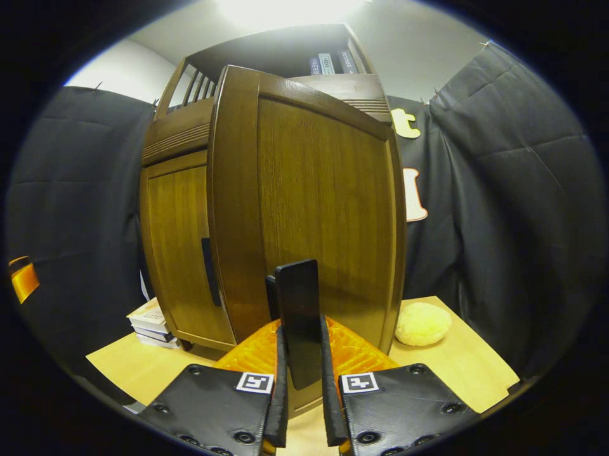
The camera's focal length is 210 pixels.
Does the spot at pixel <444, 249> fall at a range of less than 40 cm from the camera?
nope
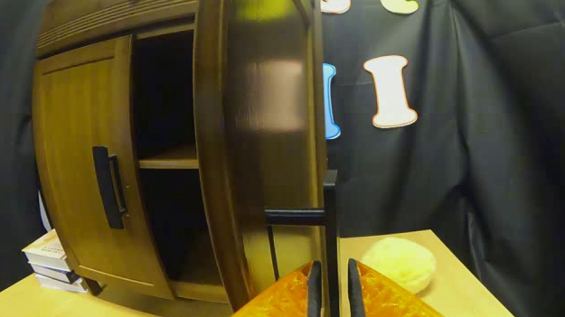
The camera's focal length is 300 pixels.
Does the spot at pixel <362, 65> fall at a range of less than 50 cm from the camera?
nope
